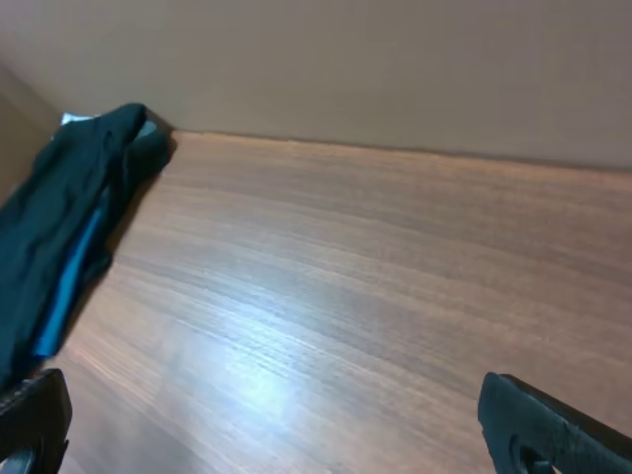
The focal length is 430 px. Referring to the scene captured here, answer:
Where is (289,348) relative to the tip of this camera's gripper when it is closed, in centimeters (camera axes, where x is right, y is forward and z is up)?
(-2.0, 32.6, -7.5)

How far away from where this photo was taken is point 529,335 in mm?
349

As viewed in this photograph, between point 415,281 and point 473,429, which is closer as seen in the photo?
point 473,429

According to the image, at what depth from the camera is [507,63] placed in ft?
1.088

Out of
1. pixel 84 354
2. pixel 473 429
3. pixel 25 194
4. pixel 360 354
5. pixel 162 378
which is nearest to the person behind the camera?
pixel 473 429

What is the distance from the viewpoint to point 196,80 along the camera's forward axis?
1.770 feet

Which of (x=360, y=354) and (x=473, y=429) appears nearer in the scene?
(x=473, y=429)

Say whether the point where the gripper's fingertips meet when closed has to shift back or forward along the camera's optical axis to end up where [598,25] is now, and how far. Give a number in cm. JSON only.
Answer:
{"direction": "forward", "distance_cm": 18.5}

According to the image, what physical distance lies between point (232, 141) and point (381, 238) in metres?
0.305

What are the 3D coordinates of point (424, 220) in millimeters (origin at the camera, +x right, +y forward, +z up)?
(108, 439, 17)

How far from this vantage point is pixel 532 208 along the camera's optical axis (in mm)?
402

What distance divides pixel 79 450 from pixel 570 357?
0.486 m

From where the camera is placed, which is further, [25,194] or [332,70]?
[25,194]

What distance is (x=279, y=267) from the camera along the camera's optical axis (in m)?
0.476

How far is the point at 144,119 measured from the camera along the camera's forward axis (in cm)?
69.0

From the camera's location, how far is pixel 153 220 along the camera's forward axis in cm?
60.8

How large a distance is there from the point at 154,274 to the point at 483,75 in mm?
437

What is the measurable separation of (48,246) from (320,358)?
0.435 metres

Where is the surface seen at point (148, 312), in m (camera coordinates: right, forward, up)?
(-0.209, 0.518, -0.094)

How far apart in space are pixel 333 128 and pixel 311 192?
8.1cm

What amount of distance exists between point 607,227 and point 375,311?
0.205m

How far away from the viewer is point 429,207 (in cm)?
44.4

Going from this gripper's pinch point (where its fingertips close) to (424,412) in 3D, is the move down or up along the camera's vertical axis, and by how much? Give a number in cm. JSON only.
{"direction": "down", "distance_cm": 10.5}

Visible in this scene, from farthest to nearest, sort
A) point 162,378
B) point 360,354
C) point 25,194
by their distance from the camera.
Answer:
point 25,194 > point 162,378 > point 360,354

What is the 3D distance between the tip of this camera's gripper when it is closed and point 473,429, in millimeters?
287

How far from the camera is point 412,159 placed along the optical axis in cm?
48.4

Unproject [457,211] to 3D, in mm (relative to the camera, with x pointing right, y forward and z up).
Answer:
(138, 430, 25)
